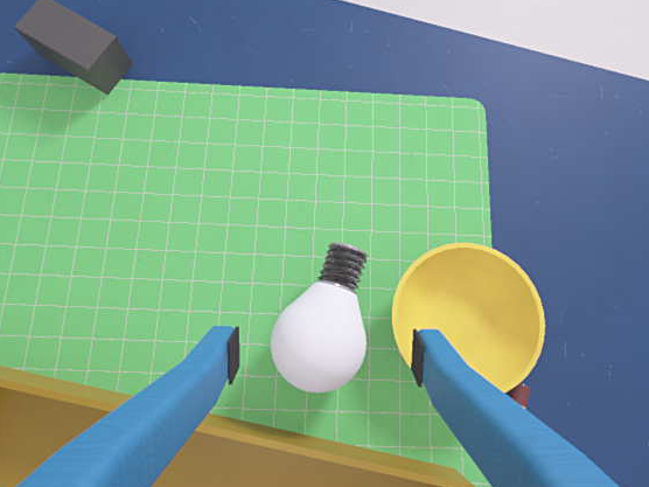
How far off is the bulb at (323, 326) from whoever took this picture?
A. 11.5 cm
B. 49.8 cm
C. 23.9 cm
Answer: C. 23.9 cm
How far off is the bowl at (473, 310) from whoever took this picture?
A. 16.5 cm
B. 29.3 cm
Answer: B. 29.3 cm
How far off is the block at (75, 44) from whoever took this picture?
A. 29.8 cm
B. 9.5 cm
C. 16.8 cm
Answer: A. 29.8 cm
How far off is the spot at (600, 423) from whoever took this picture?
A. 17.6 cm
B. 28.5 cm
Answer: B. 28.5 cm
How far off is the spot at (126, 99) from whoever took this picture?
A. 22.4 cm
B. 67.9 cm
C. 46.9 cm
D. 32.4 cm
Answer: D. 32.4 cm
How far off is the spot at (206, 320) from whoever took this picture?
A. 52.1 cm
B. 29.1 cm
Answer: B. 29.1 cm
